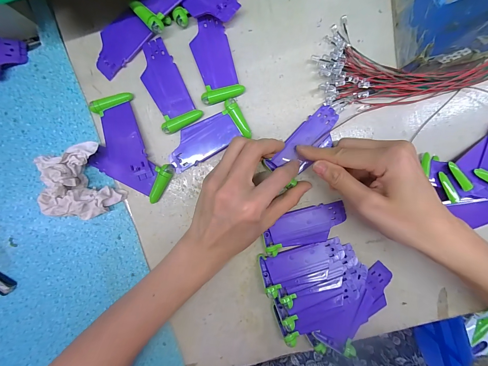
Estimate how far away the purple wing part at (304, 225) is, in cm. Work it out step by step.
Endpoints: (263, 239), (346, 215)
Physical size ≈ 9.0 cm
Size in the image = √((346 - 263)² + (239 - 215)²) = 86 px
Focal length ≈ 230 px
Distance = focal length · physical size / size in the image = 230 · 9.0 / 86 = 24.1 cm
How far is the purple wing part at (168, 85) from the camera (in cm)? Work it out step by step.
Endpoints: (143, 45), (188, 125)
Physical size ≈ 9.3 cm
Size in the image = √((188 - 143)² + (125 - 45)²) = 92 px
Distance = focal length · physical size / size in the image = 230 · 9.3 / 92 = 23.2 cm
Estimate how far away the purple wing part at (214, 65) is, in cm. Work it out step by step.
Endpoints: (198, 18), (226, 100)
Physical size ≈ 8.8 cm
Size in the image = √((226 - 198)² + (100 - 18)²) = 87 px
Distance = focal length · physical size / size in the image = 230 · 8.8 / 87 = 23.3 cm
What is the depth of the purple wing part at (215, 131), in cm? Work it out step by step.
Endpoints: (169, 157), (245, 119)
Physical size ≈ 8.9 cm
Size in the image = √((245 - 169)² + (157 - 119)²) = 85 px
Distance = focal length · physical size / size in the image = 230 · 8.9 / 85 = 24.1 cm
